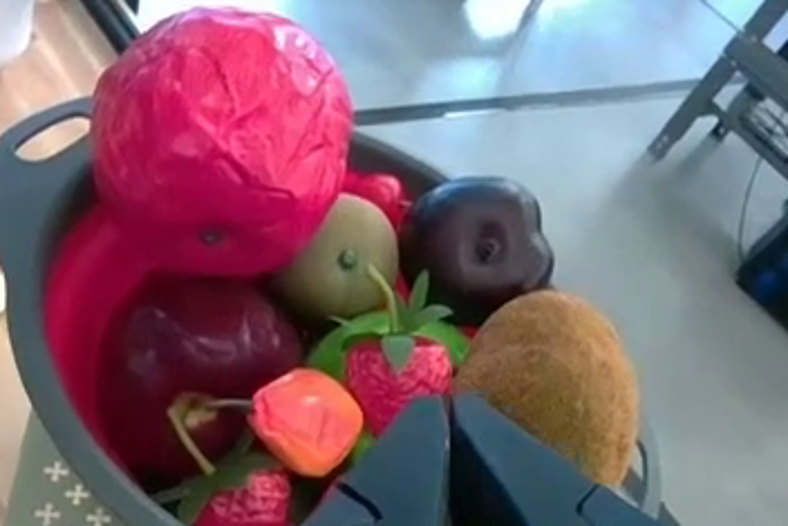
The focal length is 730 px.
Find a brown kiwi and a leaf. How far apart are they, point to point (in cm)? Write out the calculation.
Brown kiwi: pixel (547, 368), depth ≈ 20.7 cm
Leaf: pixel (399, 345), depth ≈ 20.9 cm
Difference across the image ≈ 4.2 cm
Depth difference = 20.9 - 20.7 = 0.2 cm
Straight-line distance = √(difference across the image² + depth difference²) = √(4.2² + 0.2²) = 4.2 cm
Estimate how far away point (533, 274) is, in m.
0.255
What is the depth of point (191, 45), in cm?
19.9
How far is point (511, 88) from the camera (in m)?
2.895
